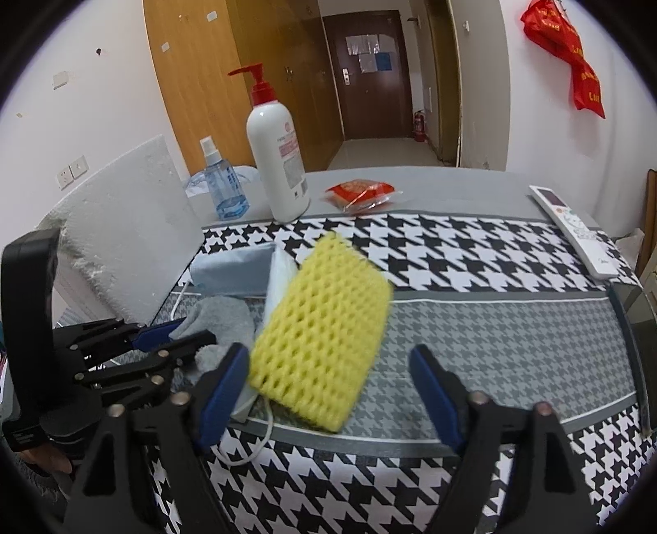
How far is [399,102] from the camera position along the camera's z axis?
109.41 inches

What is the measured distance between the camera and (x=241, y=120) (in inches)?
43.53

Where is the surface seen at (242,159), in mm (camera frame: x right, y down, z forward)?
(-500, -697, 1286)

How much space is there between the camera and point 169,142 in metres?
1.157

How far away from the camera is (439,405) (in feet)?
0.244

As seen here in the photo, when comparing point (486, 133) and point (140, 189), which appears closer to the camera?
point (140, 189)

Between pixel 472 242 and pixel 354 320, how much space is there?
6.17 inches

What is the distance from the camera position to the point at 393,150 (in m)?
2.725

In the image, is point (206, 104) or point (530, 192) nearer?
point (530, 192)

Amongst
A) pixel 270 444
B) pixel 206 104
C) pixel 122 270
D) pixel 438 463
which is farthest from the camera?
pixel 206 104

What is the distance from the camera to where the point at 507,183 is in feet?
0.999

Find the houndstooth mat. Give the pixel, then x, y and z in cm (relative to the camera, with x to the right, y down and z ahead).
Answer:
[472, 255], at (13.5, -2.3, 20.8)

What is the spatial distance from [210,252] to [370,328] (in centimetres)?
23.1

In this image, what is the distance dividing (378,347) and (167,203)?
10.45 inches

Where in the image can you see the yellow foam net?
(325, 341)

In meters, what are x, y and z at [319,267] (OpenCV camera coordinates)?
(-0.006, -0.007, 0.157)

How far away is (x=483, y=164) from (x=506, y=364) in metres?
1.539

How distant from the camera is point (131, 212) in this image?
7.32 inches

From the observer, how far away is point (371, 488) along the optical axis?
0.098m
